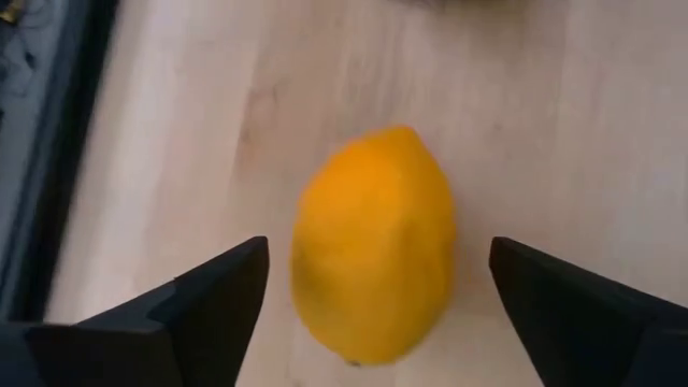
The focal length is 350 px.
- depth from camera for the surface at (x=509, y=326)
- The depth is 12.5 cm.
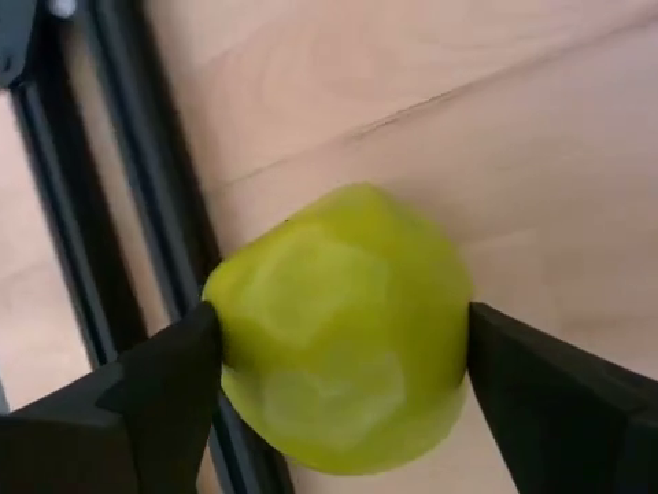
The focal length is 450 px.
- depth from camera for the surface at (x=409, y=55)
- The depth is 14.2 cm.
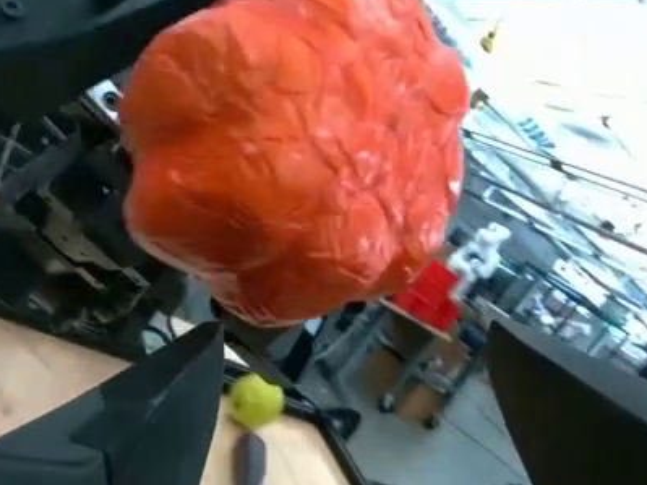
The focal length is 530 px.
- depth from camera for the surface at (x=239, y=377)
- The depth is 79.1 cm.
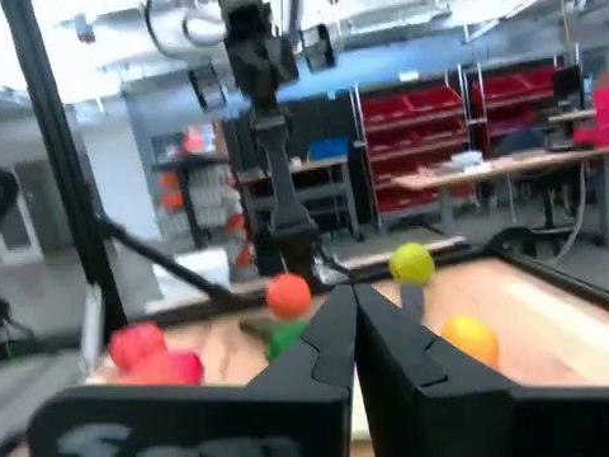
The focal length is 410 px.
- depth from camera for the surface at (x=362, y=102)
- The depth is 431.1 cm.
